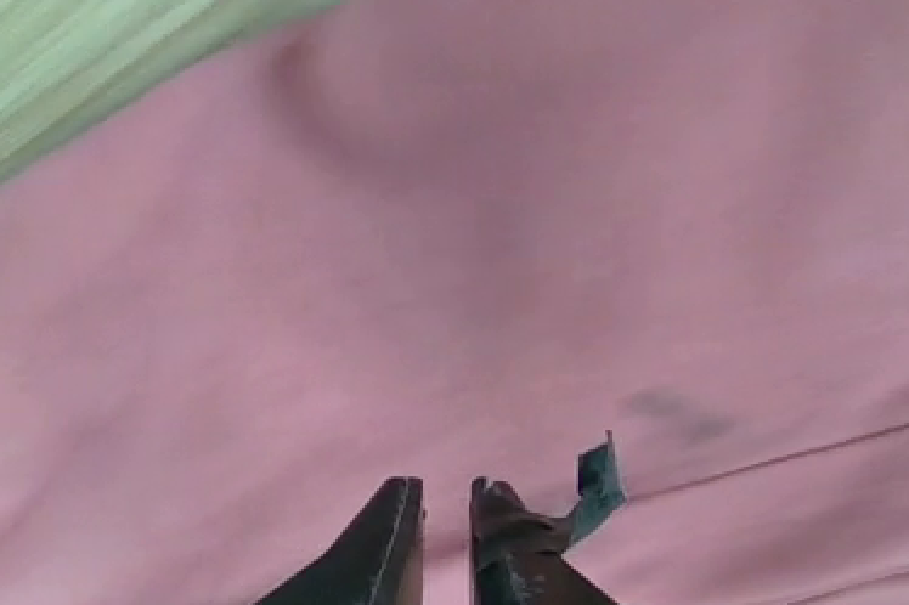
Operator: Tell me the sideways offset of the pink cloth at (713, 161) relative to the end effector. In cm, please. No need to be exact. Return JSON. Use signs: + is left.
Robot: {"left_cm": -4}
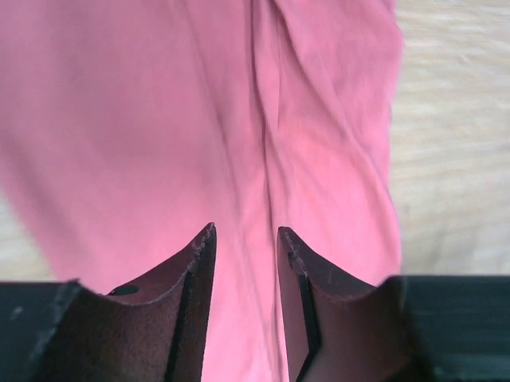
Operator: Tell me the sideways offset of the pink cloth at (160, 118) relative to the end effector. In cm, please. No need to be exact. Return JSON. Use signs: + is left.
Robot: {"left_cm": 5}
